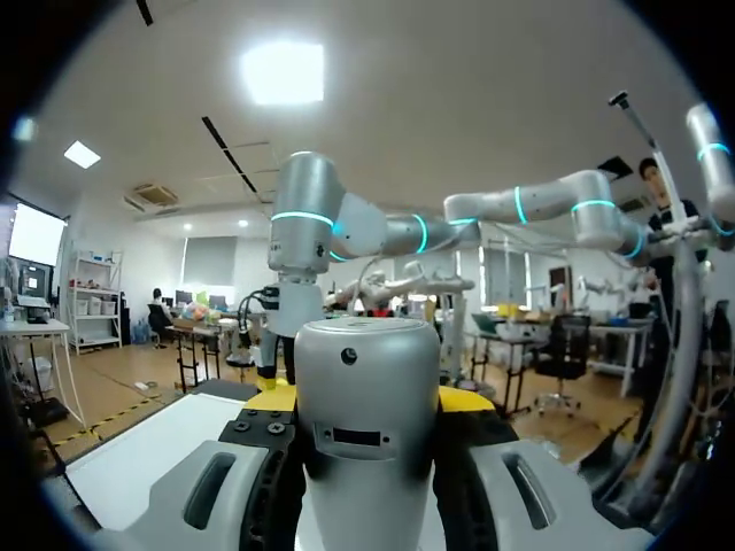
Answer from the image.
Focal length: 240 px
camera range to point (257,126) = 1809 millimeters
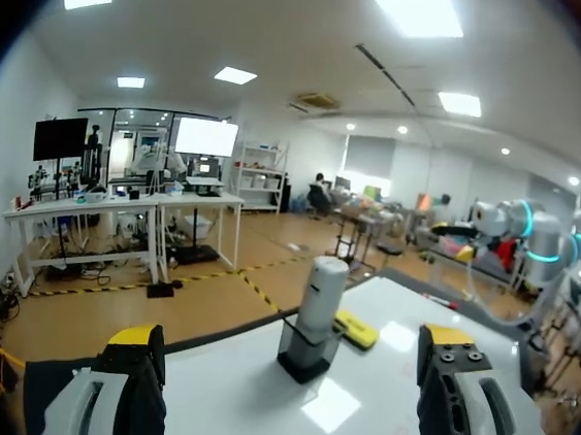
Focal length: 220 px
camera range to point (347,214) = 2259 millimeters
